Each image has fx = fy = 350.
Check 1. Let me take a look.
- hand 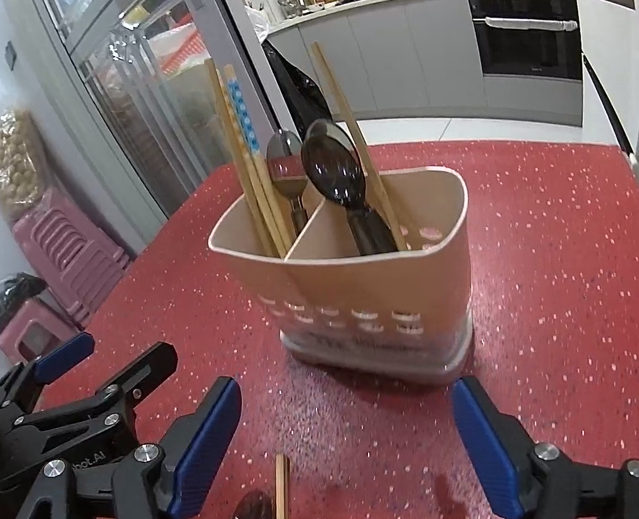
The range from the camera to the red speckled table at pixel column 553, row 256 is 27 cm.
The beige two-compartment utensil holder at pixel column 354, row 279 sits 18 cm from the camera.
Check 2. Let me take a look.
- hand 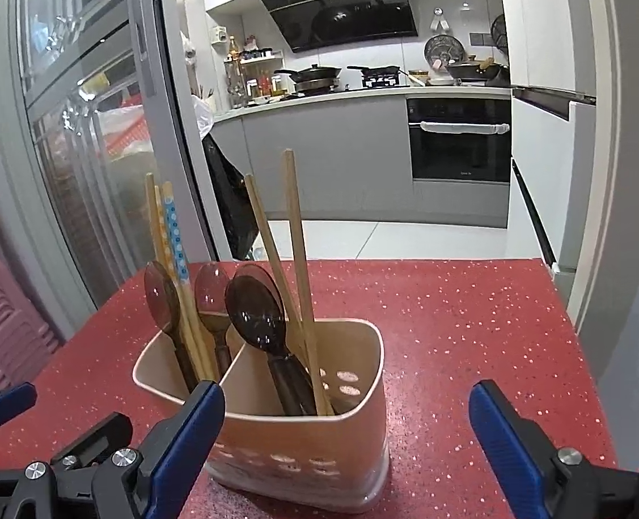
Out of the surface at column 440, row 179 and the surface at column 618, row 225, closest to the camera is the surface at column 618, row 225.
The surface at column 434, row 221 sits 196 cm from the camera.
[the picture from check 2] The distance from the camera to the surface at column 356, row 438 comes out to 16 cm.
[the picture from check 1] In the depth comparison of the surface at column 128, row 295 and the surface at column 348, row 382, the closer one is the surface at column 348, row 382.
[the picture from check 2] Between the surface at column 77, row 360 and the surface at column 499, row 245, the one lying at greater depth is the surface at column 499, row 245.
